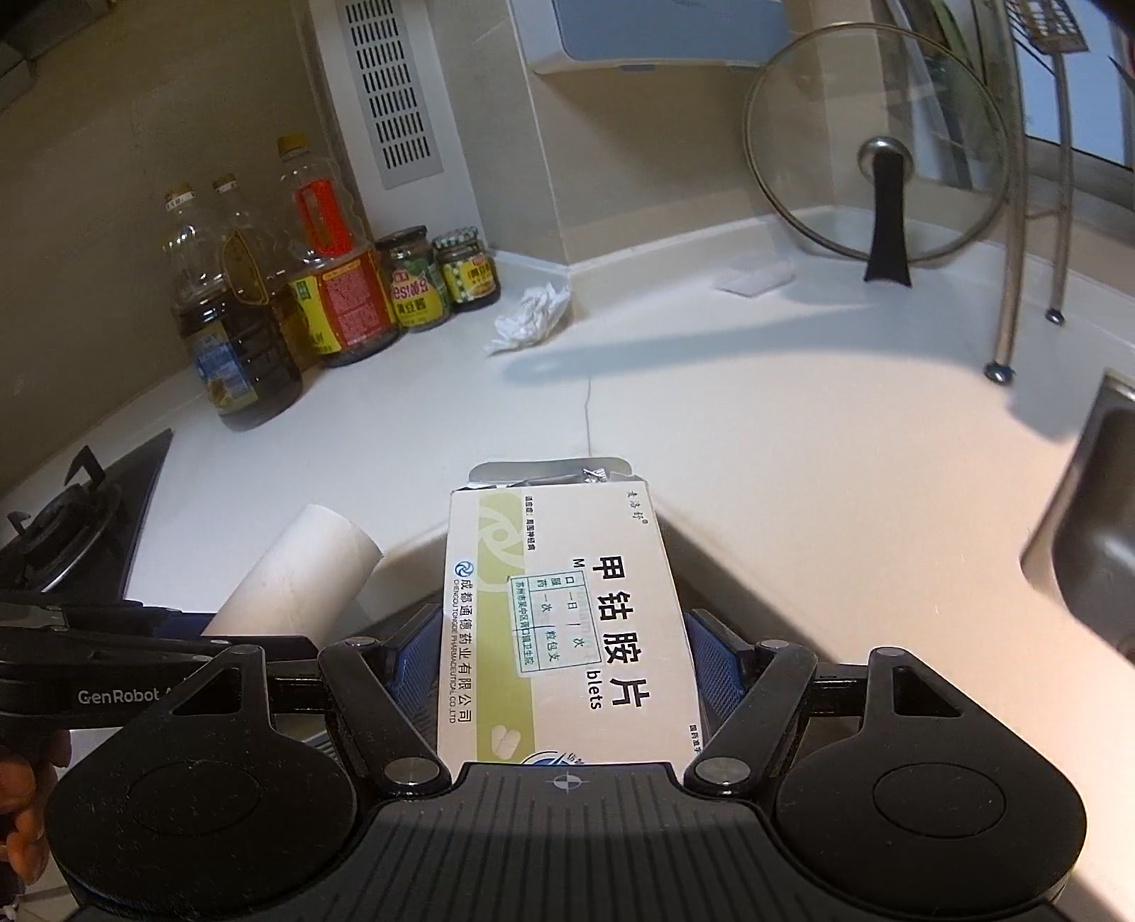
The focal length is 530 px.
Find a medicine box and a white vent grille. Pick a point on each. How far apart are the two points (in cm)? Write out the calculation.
Medicine box: at (569, 611), depth ≈ 13.4 cm
White vent grille: at (387, 85), depth ≈ 48.6 cm
Gap across the image ≈ 56.9 cm
Depth gap = 48.6 - 13.4 = 35.2 cm
Distance = sqrt(gap across the image^2 + depth gap^2) = sqrt(56.9^2 + 35.2^2) = 66.9 cm
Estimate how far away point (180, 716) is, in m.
0.06
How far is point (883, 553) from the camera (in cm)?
22.5
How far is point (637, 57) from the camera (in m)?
0.34
